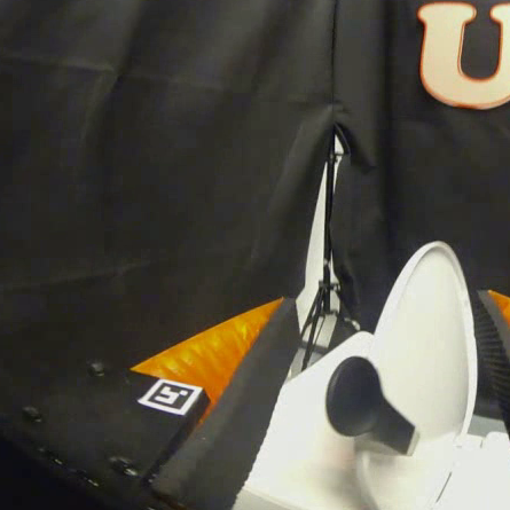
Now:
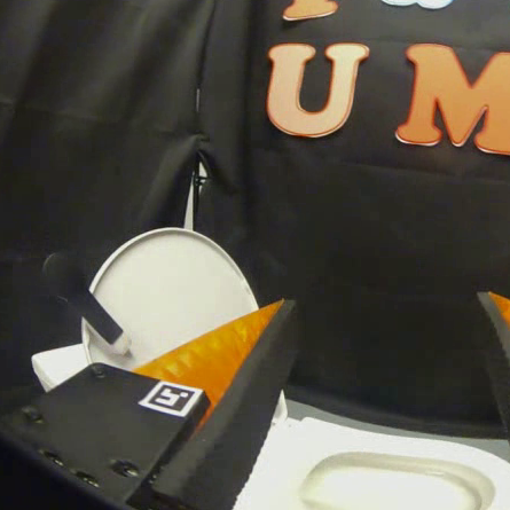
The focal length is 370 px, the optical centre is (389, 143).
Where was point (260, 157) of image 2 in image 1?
[410, 131]
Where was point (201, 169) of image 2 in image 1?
[337, 144]
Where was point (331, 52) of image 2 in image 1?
[497, 13]
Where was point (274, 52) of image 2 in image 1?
[425, 12]
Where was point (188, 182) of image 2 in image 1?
[323, 160]
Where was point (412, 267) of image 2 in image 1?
out of view
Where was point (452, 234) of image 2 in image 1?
out of view
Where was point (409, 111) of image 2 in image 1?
out of view
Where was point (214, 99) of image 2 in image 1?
[356, 66]
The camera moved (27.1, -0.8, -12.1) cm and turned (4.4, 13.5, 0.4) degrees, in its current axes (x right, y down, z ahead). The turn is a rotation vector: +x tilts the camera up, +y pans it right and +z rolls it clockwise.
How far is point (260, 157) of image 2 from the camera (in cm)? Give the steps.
In image 1: (410, 131)
Lens distortion: too large to triangulate
Depth by eye ≈ 128.1 cm
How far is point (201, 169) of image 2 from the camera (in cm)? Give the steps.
In image 1: (337, 144)
Lens distortion: too large to triangulate
Depth by eye ≈ 132.1 cm
